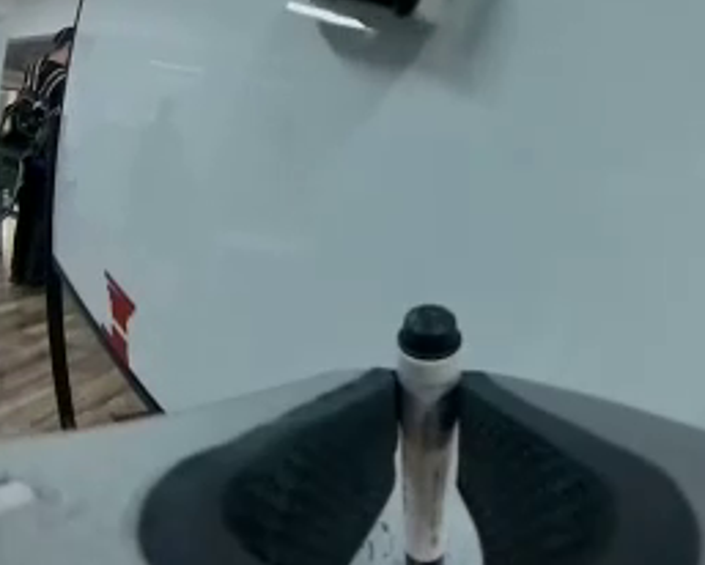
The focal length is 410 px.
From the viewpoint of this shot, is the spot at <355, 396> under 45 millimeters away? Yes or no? no
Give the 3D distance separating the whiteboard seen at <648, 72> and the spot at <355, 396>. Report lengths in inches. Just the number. 5.6
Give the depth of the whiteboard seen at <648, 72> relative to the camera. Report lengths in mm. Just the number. 109
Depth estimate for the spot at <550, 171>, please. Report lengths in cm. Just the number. 14.3
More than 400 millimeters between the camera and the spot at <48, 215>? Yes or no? yes
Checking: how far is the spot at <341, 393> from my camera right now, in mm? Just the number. 107
